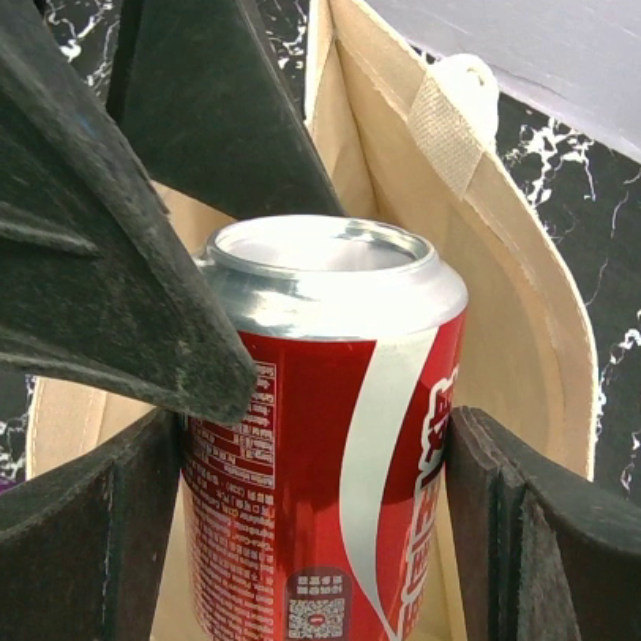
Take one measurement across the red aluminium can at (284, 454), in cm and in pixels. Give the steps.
True size: about 5.5 cm
Opposite edges: (187, 447), (440, 466)
Size in the image = sqrt((440 - 187)^2 + (466 - 447)^2) = 254 px
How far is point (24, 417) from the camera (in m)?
0.45
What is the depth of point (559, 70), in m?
0.56
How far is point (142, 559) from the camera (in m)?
0.12
